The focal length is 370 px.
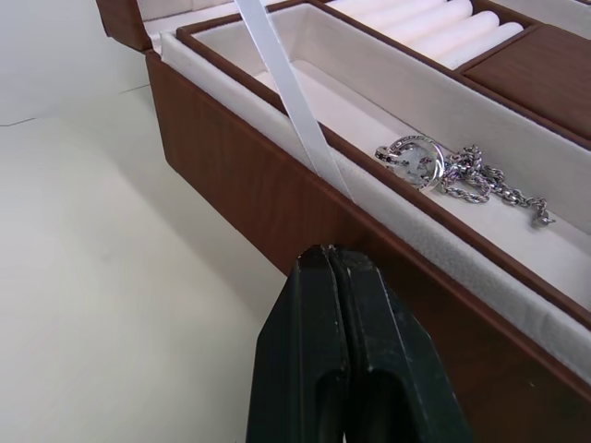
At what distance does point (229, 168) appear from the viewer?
12.7cm

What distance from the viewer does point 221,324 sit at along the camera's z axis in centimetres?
12.4

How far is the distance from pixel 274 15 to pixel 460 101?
8.1 centimetres

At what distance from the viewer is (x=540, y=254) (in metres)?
0.110

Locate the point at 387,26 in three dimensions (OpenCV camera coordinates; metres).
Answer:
(0.039, -0.082, 0.152)

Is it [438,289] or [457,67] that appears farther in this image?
[457,67]

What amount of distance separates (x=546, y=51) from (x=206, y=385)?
0.583ft

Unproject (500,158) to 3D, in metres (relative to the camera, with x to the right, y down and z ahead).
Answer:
(0.069, -0.021, 0.123)

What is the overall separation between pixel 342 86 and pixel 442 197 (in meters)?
0.069

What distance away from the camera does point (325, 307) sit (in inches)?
2.65

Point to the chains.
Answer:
(448,174)

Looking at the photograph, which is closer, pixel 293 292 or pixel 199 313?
pixel 293 292

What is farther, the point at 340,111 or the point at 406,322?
the point at 340,111

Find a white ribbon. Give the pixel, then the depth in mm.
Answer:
[290,91], 92 mm

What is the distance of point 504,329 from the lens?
7.5 cm

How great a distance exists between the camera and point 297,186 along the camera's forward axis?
10.3cm

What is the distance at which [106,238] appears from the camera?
14.1 centimetres

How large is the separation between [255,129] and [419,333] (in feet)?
0.234

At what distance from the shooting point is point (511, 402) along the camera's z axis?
8.2cm
